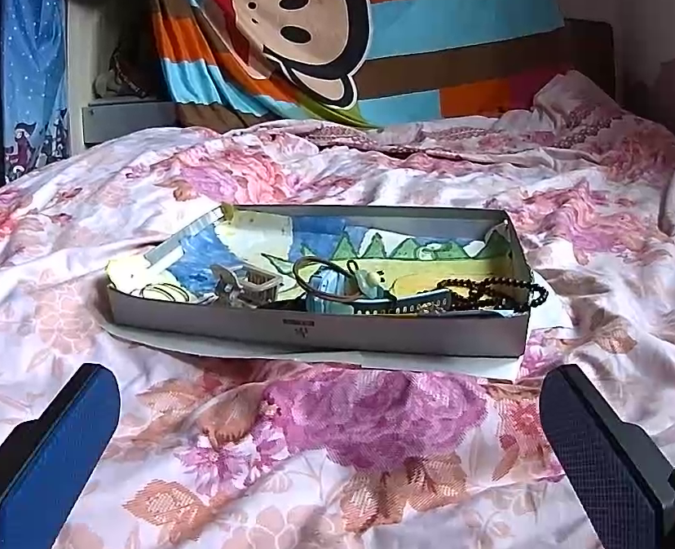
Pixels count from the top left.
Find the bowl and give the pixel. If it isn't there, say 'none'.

none

Quick sanity check: the shallow grey jewelry tray at column 323, row 330 more than 69 cm out from the camera? (yes/no)
If it isn't there, say 'none'.

no

Next: depth of point column 151, row 15 minus depth of point column 536, row 185. Use centimeters.

57.5

i need the depth for point column 74, row 211
Use centimeters.

57.2

